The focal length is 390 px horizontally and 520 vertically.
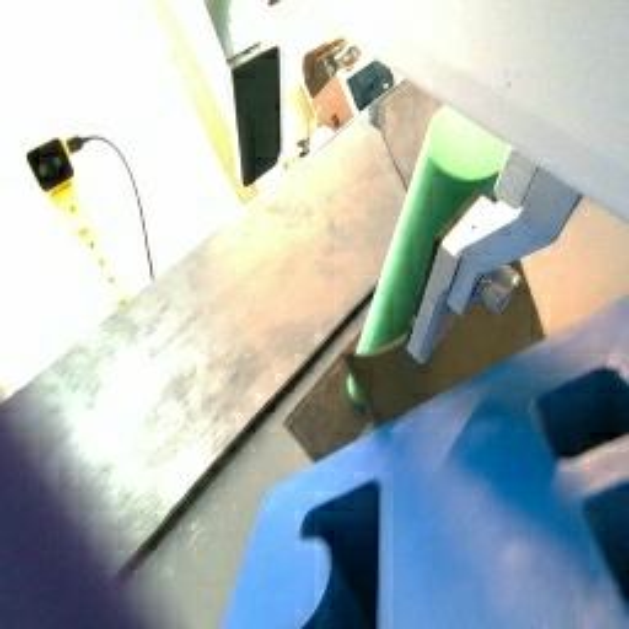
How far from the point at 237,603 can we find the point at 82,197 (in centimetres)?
53.8

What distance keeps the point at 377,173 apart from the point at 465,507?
500mm

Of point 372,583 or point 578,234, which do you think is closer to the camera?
point 372,583

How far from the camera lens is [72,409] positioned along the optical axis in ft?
1.24

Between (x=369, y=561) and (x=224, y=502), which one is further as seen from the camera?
(x=224, y=502)

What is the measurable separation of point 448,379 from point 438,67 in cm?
12.9

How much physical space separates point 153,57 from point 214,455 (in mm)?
448

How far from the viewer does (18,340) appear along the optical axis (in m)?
0.47

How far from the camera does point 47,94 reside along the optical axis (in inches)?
20.60

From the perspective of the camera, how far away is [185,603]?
240 millimetres

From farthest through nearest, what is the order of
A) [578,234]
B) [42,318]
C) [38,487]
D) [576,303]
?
[42,318], [38,487], [578,234], [576,303]

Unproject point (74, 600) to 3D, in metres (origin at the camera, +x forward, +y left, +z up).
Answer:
(0.296, 0.180, -0.165)

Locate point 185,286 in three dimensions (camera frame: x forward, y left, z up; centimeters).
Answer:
(45.6, 14.4, 2.8)

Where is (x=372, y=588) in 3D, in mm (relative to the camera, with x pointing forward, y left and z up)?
(141, -24, -75)

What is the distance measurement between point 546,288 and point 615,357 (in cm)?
16.1

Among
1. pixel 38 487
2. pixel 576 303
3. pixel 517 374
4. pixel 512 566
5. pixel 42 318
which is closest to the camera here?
pixel 512 566

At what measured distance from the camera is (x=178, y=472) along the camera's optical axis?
0.34 m

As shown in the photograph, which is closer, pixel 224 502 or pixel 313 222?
pixel 224 502

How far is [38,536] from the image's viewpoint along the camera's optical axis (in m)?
0.32

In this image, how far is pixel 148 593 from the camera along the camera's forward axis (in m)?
0.28

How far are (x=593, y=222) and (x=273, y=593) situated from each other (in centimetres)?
29.3

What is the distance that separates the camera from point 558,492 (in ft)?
0.29

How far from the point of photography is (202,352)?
1.339ft
